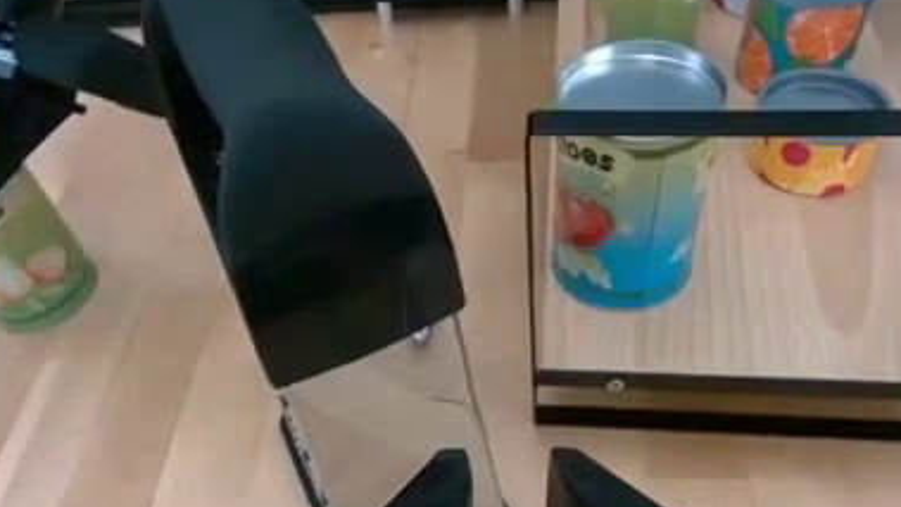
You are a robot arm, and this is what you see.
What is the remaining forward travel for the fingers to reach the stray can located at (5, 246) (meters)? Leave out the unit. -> 0.305
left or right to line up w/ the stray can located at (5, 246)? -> left
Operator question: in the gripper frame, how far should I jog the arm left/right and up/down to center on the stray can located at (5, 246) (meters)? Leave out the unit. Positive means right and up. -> (-0.240, -0.036)
